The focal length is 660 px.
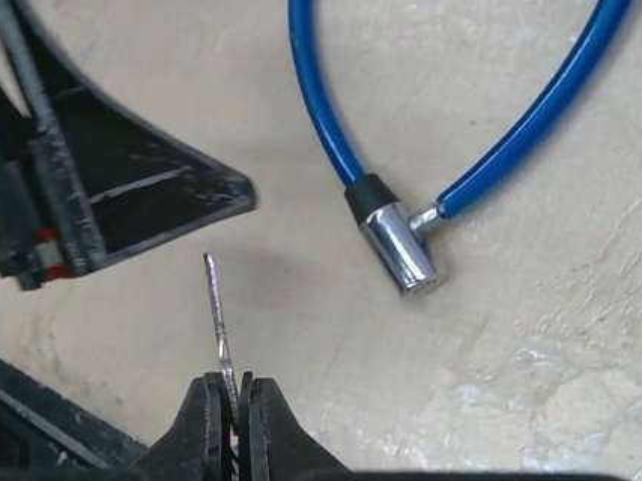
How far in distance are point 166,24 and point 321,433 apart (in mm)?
277

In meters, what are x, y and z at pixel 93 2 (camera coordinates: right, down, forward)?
(-0.169, -0.177, 0.469)

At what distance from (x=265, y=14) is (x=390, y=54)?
0.089 m

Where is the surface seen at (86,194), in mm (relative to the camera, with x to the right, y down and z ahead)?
(-88, -17, 236)

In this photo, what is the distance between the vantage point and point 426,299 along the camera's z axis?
316 mm

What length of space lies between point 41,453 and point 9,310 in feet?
0.388

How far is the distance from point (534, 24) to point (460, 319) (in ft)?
0.440

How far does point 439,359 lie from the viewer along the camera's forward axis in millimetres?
310

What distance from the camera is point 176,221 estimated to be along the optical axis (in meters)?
0.257

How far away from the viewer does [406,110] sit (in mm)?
328

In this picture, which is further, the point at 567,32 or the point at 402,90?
the point at 402,90

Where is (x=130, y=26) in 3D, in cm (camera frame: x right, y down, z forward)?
(-13.4, -15.0, 44.5)

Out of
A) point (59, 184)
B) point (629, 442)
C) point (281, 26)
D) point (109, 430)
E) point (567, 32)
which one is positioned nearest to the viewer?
point (59, 184)

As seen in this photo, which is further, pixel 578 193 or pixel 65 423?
pixel 65 423

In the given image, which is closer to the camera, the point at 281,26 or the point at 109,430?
the point at 281,26

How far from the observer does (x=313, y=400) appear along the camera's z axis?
1.133 feet

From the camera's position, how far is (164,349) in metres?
0.407

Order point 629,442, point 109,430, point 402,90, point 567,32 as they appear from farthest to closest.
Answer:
point 109,430
point 402,90
point 567,32
point 629,442

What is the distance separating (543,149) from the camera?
292 millimetres

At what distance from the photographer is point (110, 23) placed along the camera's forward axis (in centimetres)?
45.6

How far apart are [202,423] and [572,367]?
0.218 metres

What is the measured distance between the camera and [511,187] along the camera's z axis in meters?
0.298

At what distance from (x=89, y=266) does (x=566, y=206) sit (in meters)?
0.195
